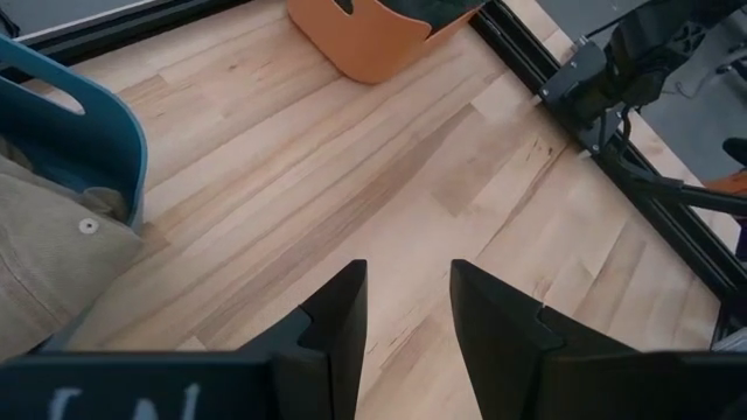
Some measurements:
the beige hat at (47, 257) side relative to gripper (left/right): left
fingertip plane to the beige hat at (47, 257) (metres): 0.064
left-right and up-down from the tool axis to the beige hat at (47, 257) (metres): 0.169 left, 0.026 down
